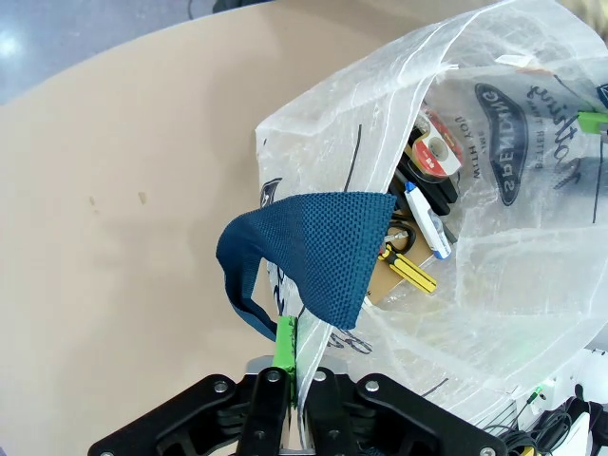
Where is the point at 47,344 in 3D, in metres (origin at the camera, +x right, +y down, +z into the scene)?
(-0.308, 0.114, 0.305)

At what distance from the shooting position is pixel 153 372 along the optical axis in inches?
13.45

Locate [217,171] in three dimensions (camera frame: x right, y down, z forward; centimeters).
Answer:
(-10.3, -8.3, 36.1)

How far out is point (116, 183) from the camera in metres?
0.331

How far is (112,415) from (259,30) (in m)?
0.501

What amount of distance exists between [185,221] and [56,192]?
6.40 inches

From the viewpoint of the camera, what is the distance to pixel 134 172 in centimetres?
33.7

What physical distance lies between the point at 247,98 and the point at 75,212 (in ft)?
0.774

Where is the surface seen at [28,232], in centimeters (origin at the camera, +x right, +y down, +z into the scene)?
(-32.7, -1.6, 30.1)

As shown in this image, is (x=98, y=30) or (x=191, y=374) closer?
(x=191, y=374)

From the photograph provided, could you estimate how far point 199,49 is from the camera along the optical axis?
13.74 inches

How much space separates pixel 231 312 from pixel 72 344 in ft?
0.642

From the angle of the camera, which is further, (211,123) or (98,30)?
(98,30)

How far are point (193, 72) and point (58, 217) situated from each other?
22.7 centimetres

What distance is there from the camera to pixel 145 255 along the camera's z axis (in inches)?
13.44

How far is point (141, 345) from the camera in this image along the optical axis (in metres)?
0.339

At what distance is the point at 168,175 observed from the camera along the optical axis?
34.7cm

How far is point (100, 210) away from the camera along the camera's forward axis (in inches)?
12.85

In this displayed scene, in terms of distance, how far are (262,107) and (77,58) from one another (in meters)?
1.195

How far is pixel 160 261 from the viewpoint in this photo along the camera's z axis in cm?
34.6

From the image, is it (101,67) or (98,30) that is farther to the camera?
(98,30)
